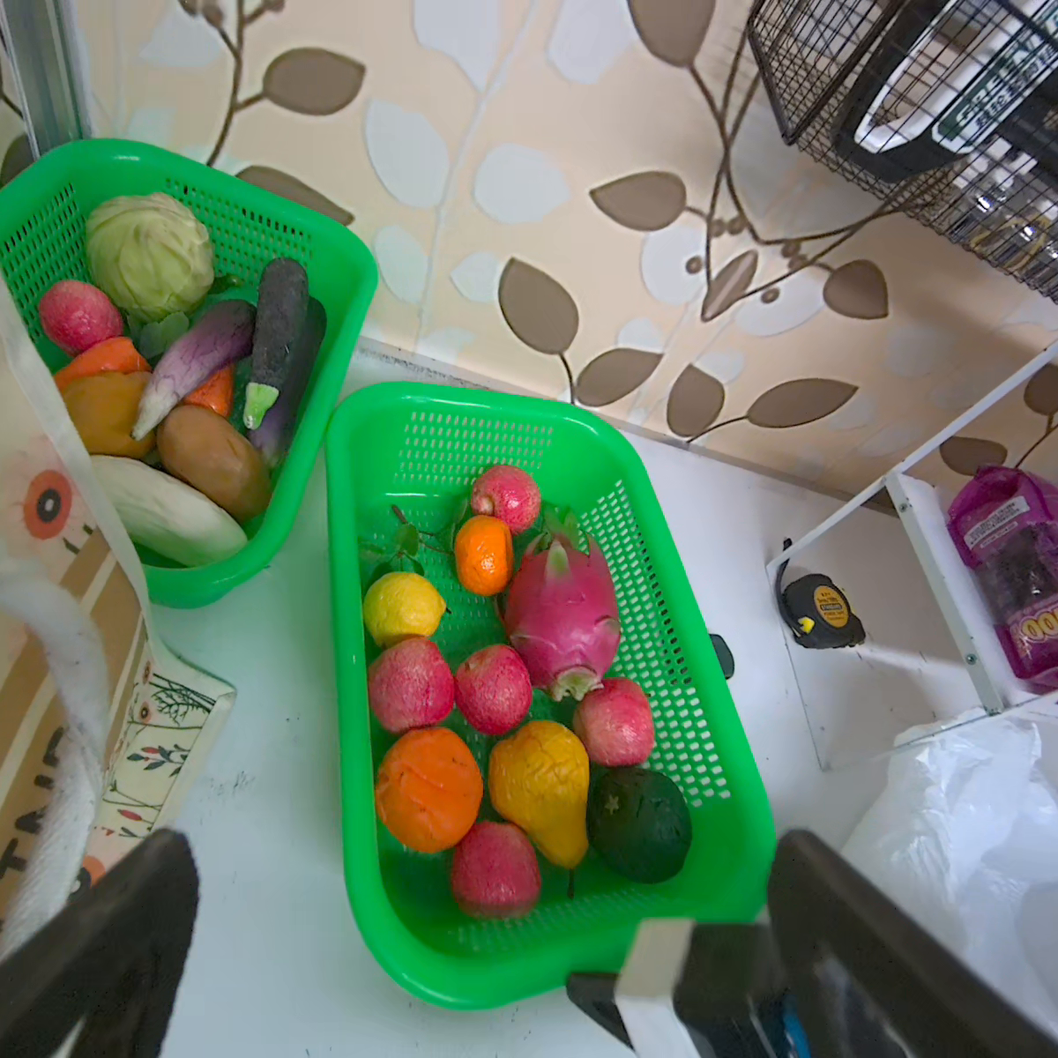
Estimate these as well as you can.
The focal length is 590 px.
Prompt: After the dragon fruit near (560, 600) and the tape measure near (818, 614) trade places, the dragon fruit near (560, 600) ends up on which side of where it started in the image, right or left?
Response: right

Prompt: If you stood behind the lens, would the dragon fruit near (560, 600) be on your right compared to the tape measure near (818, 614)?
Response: no

